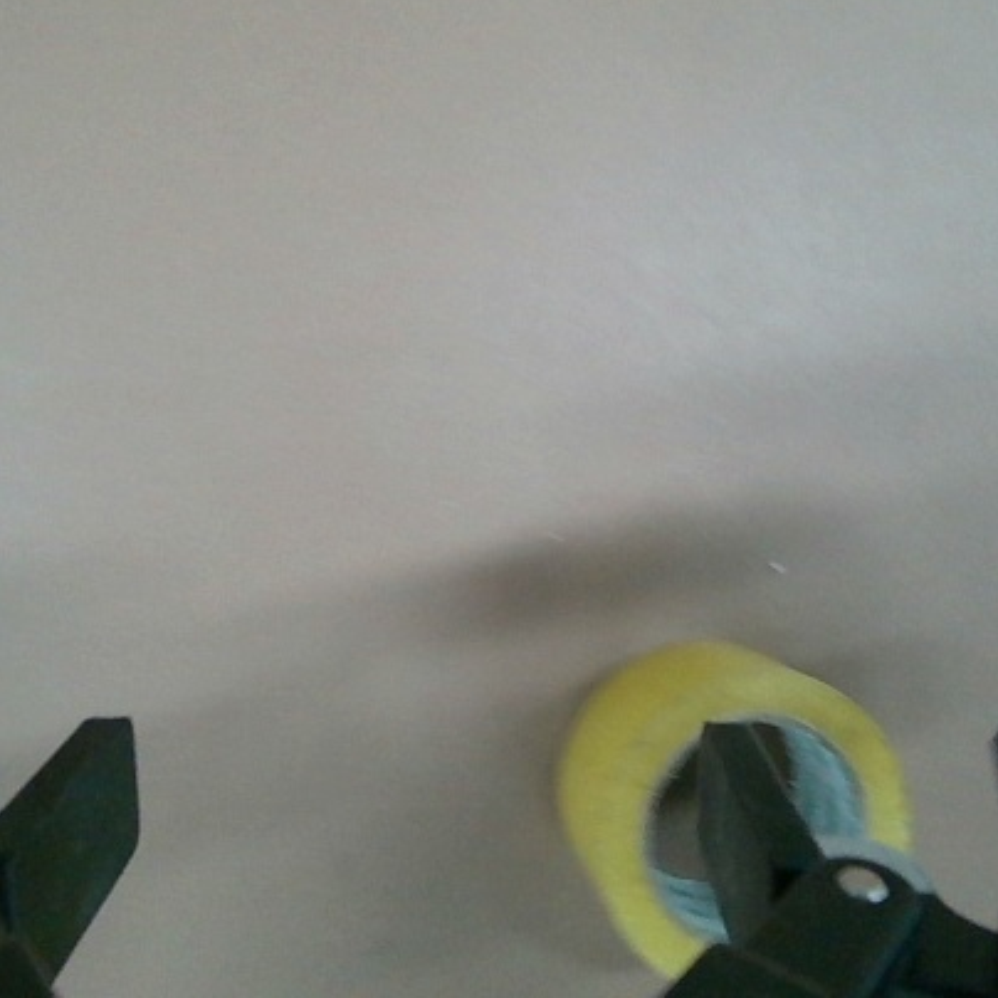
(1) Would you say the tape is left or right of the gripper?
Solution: right
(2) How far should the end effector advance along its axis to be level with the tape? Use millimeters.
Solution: 148
